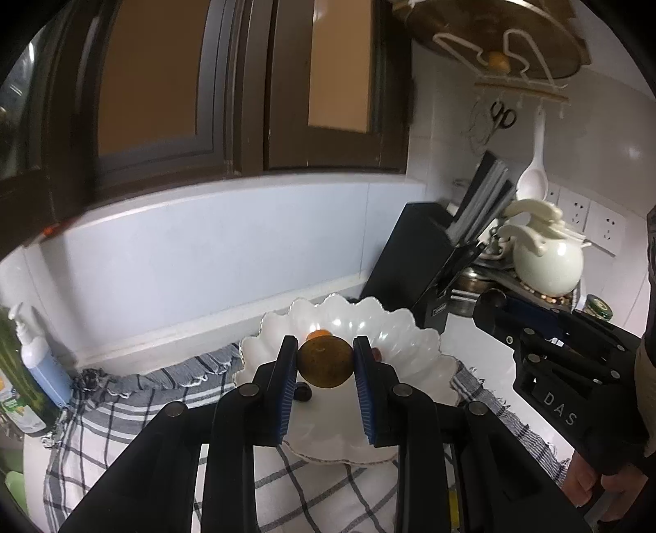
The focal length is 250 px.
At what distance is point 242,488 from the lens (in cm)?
4.0

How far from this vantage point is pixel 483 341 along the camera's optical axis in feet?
1.380

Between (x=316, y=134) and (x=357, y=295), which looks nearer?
(x=316, y=134)

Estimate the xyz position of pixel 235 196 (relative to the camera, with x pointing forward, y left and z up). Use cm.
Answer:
(31.8, 12.3, 11.3)

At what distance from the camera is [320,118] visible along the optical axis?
402 millimetres

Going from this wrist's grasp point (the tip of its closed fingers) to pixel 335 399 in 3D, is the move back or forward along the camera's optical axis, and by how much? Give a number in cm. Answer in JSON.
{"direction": "forward", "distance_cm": 18.3}

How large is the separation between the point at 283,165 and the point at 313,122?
0.104m

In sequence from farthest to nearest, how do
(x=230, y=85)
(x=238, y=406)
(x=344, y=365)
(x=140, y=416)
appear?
(x=230, y=85), (x=140, y=416), (x=344, y=365), (x=238, y=406)

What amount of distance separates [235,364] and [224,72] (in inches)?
20.24

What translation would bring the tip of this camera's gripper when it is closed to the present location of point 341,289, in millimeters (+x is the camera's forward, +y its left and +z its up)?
(363, -33, 13)

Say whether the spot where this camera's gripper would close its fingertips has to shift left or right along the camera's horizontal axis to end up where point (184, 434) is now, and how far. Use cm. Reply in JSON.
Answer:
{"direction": "left", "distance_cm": 4.1}

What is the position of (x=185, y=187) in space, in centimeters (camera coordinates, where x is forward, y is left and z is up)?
(31.5, 20.8, 13.5)

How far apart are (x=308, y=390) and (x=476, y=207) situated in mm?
316

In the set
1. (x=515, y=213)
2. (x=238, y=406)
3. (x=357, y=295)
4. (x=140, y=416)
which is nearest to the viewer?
(x=238, y=406)

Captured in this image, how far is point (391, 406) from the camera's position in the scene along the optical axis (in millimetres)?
70

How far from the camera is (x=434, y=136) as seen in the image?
472 mm

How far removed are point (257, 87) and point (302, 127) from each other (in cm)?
11.2

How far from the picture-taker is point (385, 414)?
0.067m

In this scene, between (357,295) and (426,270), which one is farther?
(357,295)

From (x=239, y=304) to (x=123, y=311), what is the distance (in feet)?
0.641

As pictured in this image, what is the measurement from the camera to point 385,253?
0.421 metres

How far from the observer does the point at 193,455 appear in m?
0.054

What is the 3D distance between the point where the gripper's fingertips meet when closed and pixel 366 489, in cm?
21.4

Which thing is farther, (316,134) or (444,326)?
(444,326)

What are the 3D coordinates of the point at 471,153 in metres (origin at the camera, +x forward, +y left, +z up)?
(0.471, -0.348, 0.297)

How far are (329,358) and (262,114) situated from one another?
1.287ft

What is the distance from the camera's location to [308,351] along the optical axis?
0.358 ft
